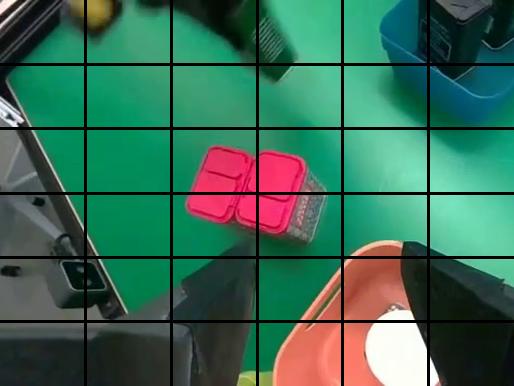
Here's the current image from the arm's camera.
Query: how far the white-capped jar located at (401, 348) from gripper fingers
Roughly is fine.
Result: Approximately 5 inches.
